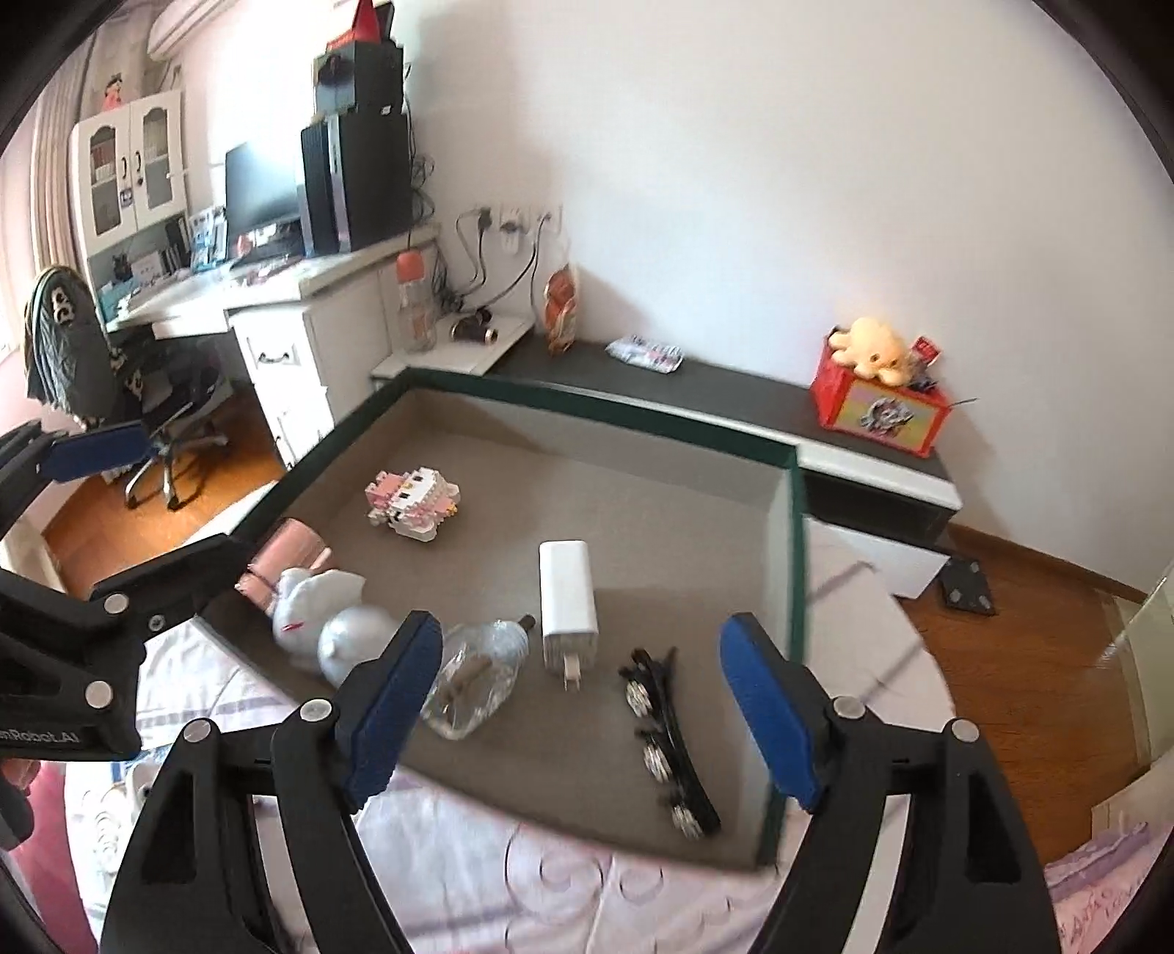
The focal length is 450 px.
<question>From the camera's view, is it untrue that the white power bank is not to the left of the orange plush?</question>
<answer>yes</answer>
<question>Would an on-camera flash light the orange plush more strongly than the white power bank?</question>
<answer>no</answer>
<question>Should a claim that the orange plush takes up more space than the pink toy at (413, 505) be corrected?</question>
<answer>no</answer>
<question>To find the orange plush in a copy of this photo rotated 180 degrees, should you look on the left or right?</question>
<answer>left</answer>
<question>If your backpack had only a little room left, which would be easier to squeeze in: the orange plush or the pink toy?</question>
<answer>the pink toy</answer>
<question>Adding atmospheric haze in post, where far objects fade toward gray, which of the white power bank or the orange plush would fade more toward gray?</question>
<answer>the orange plush</answer>
